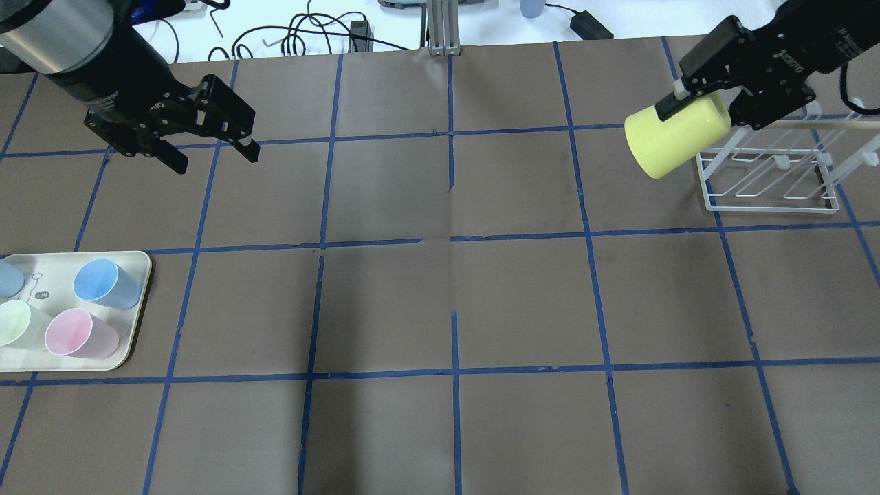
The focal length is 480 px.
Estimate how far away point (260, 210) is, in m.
0.935
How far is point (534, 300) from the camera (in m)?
0.829
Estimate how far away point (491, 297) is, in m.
0.831
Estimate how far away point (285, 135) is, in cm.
100.1
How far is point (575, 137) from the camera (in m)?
0.959
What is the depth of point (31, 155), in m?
1.028
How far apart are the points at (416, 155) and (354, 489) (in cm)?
60.2
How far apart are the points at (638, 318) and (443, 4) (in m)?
0.697
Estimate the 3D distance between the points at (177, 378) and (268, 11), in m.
0.973
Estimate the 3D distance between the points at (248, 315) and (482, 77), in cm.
67.6
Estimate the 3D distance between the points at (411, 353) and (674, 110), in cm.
53.1
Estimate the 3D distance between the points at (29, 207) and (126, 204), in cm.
20.2
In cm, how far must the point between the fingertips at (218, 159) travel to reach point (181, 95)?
10.6
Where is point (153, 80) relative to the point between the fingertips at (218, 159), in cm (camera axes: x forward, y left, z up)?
-12.4, -0.3, 4.4
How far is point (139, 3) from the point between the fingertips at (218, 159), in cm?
15.9
